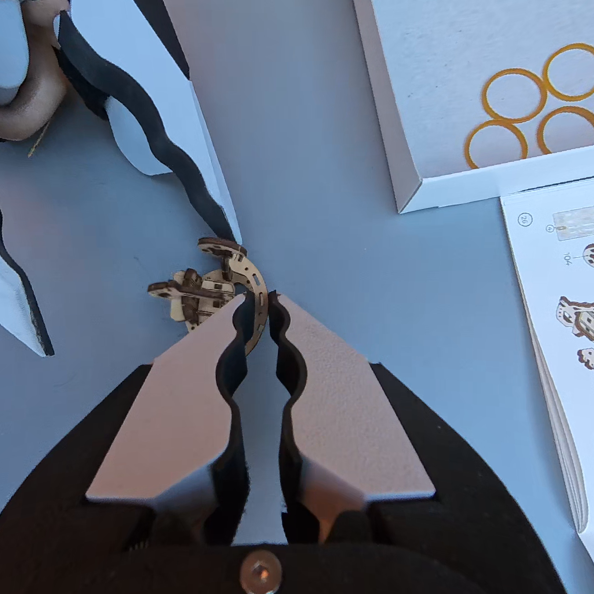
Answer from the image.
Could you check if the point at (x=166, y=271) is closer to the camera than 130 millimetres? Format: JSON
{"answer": false}
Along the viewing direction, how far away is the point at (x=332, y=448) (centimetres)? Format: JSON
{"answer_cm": 7.1}
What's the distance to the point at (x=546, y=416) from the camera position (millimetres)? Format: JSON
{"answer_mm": 167}
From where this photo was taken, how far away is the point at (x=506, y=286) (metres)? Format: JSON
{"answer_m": 0.175}
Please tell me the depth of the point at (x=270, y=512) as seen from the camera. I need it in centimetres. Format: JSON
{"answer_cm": 15.7}
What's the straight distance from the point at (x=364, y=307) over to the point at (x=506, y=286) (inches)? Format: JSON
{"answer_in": 2.6}
